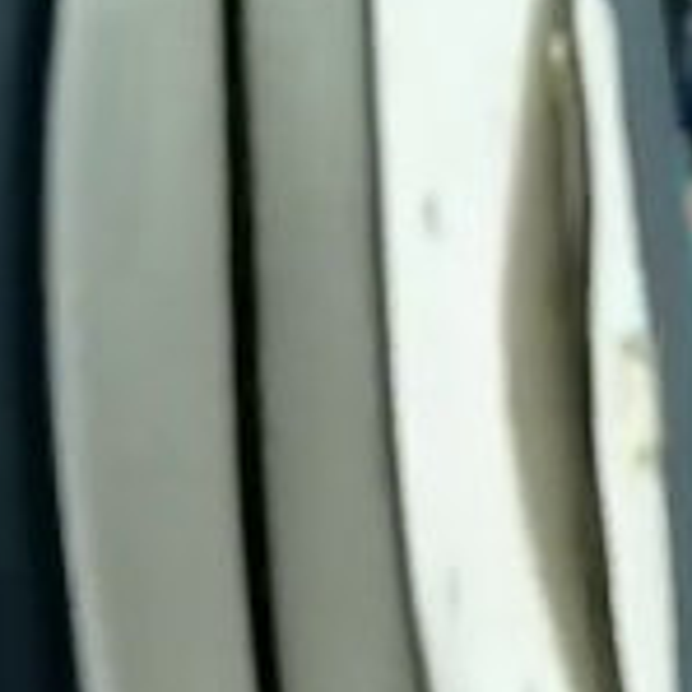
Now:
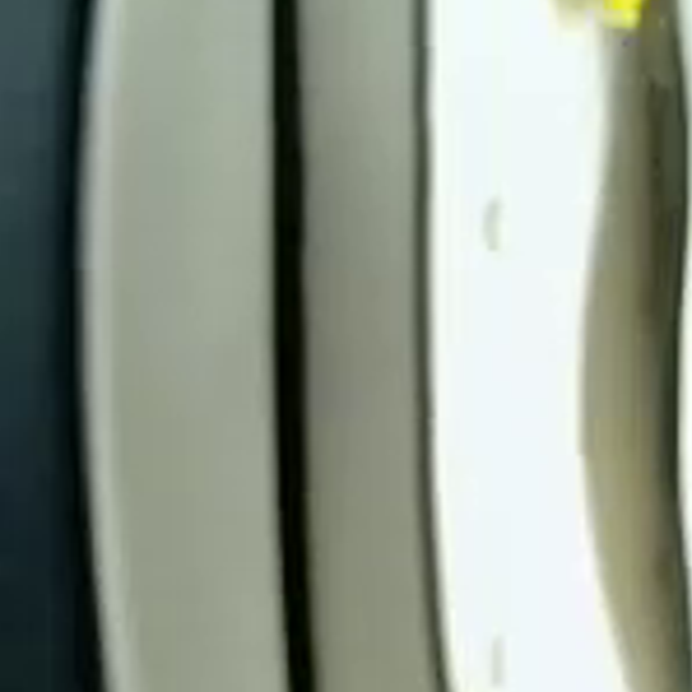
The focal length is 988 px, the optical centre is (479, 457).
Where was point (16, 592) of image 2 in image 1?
[5, 569]
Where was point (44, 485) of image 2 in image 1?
[24, 473]
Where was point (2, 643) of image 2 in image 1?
out of view
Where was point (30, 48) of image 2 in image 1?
out of view
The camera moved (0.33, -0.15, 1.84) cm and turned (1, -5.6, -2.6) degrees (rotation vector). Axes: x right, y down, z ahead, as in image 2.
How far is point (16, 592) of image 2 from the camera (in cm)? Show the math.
Match in image 1: (5, 569)
Lens distortion: too large to triangulate
Depth by eye ≈ 10.9 cm
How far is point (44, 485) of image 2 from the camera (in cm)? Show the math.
Match in image 1: (24, 473)
Lens distortion: too large to triangulate
Depth by eye ≈ 11.4 cm
